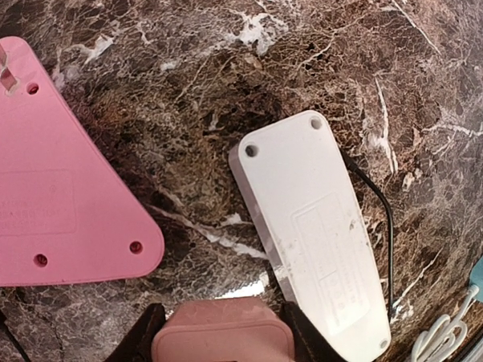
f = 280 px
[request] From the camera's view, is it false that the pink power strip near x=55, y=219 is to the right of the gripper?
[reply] yes
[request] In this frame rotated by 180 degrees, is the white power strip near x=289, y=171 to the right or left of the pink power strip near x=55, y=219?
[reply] left
